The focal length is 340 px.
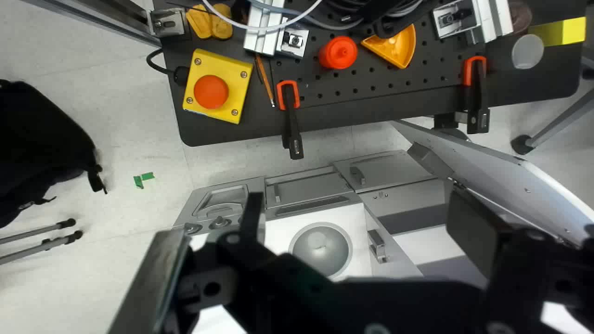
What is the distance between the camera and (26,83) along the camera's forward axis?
1096 millimetres

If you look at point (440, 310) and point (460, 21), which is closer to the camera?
point (440, 310)

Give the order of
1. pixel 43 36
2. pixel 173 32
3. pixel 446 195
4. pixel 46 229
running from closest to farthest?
pixel 173 32 < pixel 446 195 < pixel 43 36 < pixel 46 229

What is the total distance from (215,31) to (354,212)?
1.962 ft

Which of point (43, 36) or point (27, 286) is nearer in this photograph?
point (43, 36)

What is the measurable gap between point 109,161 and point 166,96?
0.32m

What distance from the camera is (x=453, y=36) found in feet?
1.58

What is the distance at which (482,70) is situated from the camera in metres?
0.48

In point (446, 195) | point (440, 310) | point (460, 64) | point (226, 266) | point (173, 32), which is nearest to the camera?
point (440, 310)

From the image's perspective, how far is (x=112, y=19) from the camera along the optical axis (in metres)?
0.33

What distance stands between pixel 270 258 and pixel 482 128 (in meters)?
0.48

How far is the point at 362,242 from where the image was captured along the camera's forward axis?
0.92 m

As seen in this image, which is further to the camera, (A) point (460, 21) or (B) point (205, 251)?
(A) point (460, 21)

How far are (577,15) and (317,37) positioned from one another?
37.3 centimetres

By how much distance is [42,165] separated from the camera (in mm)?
1019

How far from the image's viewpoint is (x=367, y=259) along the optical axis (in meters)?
0.93

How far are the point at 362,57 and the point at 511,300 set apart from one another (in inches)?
17.36

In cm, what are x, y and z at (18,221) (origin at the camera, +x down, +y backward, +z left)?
(19.9, -126.0, 103.1)

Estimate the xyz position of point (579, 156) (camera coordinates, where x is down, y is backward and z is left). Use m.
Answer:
(-0.045, -1.385, -1.146)

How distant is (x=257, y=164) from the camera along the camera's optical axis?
1.29m

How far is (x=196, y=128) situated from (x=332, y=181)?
665mm

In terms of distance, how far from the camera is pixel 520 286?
0.08 m

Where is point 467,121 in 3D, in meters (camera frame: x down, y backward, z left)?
(-0.069, -0.508, -0.253)
